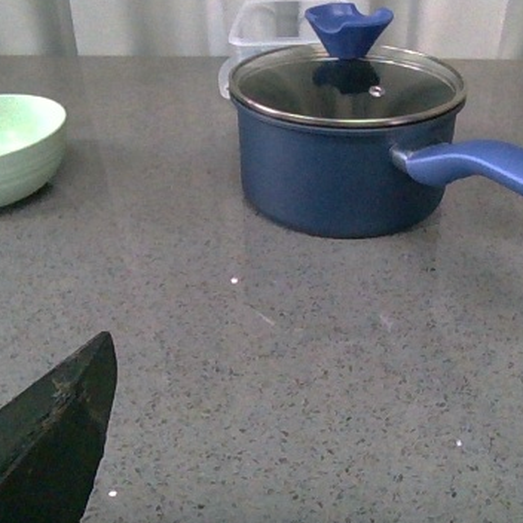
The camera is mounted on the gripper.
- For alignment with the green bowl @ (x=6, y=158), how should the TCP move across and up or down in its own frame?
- The gripper should go 0.21 m left and 0.10 m down.
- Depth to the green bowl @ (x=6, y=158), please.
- It's roughly 0.40 m from the lens.
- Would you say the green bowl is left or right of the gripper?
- Should be left.
